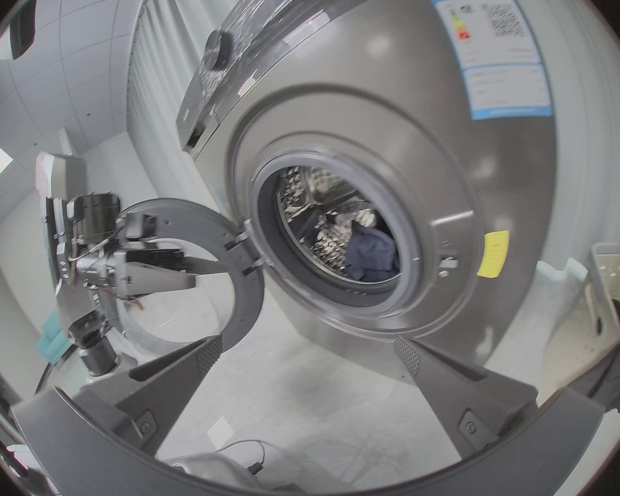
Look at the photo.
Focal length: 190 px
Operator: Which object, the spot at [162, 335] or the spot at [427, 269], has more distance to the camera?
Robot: the spot at [162, 335]
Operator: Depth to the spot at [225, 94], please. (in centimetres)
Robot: 19.7cm
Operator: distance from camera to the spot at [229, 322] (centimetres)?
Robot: 45.5cm
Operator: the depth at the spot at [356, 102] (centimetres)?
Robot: 13.6cm
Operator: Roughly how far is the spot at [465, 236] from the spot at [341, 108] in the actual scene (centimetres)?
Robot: 17.2cm
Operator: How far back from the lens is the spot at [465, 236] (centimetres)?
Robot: 14.9cm
